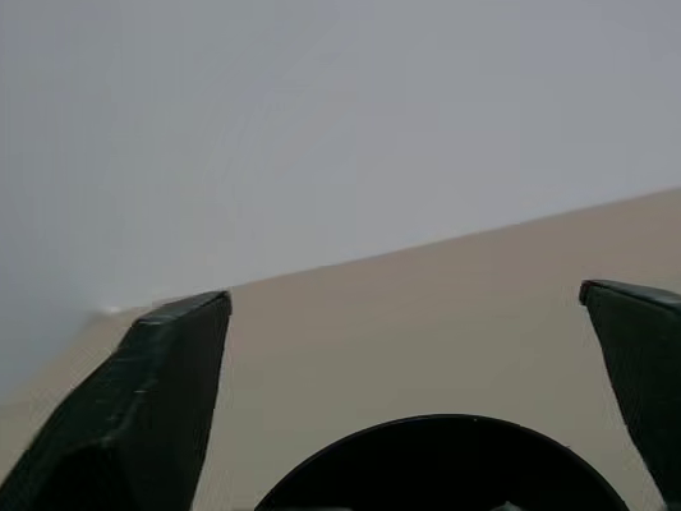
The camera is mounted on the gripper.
<question>Give me the depth of the spot at pixel x=672, y=359.</question>
<answer>74 millimetres</answer>
<question>What's the distance from my viewpoint to the spot at pixel x=110, y=322?</question>
<answer>637 millimetres</answer>
<question>What's the length of the vector from the spot at pixel x=128, y=420 to the spot at pixel x=625, y=414?</question>
<answer>83 millimetres</answer>
<question>depth of the spot at pixel x=110, y=397</question>
<answer>63 millimetres</answer>
